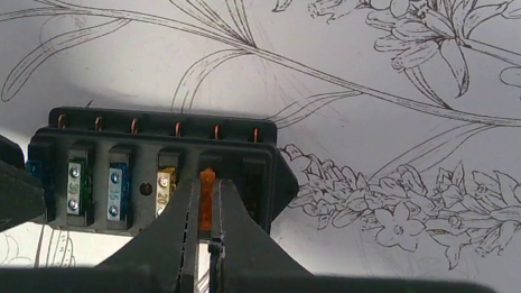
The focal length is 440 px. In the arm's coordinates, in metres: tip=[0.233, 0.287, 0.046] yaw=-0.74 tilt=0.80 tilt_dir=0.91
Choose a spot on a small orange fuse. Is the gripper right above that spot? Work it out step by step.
Small orange fuse: pixel (208, 176)
Going straight down, the gripper lands at: (205, 171)
Gap right in the image ≈ 0.006 m
Gap up in the image ≈ 0.005 m
Image right, in the arm's axes = (cos(yaw), sin(yaw)) = (cos(-0.74), sin(-0.74)) = (0.738, -0.674)
Image up, in the arm's axes = (-sin(yaw), cos(yaw)) = (0.674, 0.738)
Move = gap right × image right + gap up × image up = 0.006 × (0.738, -0.674) + 0.005 × (0.674, 0.738) = (0.008, 0.000) m
Target = tip + move = (0.233, 0.287) + (0.008, 0.000) = (0.241, 0.287) m
Length of the move = √(0.008² + 0.000²) = 0.008 m
Lined up (within 0.02 m)? 0.008 < 0.02, so yes
